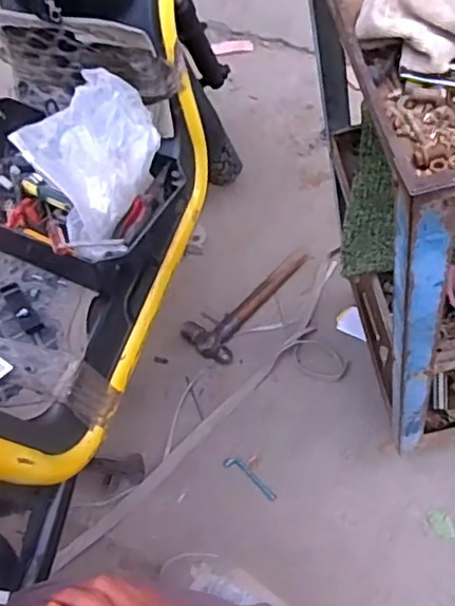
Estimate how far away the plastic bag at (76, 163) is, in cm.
75.9
